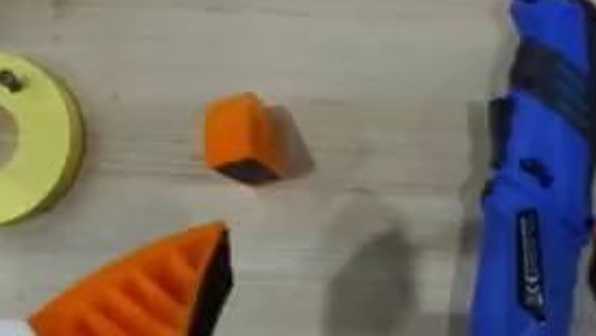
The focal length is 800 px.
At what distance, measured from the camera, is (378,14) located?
42.8cm

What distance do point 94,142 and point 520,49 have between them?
22.8 centimetres

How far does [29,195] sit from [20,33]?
3.59 inches

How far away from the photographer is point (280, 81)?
430 mm

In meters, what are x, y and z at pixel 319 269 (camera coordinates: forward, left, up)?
(0.417, -0.012, -0.053)

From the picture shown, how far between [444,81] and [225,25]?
12.1 cm

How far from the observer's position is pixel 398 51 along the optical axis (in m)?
0.424

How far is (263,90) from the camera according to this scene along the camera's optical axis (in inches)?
16.98

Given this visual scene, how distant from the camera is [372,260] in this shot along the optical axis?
41.4 cm

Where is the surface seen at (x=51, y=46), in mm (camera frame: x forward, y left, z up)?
(448, 131, 65)

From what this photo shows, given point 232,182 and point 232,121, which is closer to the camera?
point 232,121

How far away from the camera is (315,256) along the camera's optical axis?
16.46 inches

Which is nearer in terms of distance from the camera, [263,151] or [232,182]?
[263,151]

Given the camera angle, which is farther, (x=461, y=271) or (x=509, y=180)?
(x=461, y=271)

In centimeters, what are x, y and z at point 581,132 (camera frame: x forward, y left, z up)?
(36.7, -13.5, 1.7)

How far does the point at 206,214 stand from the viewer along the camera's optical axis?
1.403 ft

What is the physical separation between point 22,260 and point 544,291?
0.884 feet

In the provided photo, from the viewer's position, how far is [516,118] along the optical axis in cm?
37.7

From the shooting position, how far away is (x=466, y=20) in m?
0.422

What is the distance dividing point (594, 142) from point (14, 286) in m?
0.307

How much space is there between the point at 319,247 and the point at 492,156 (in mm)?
103
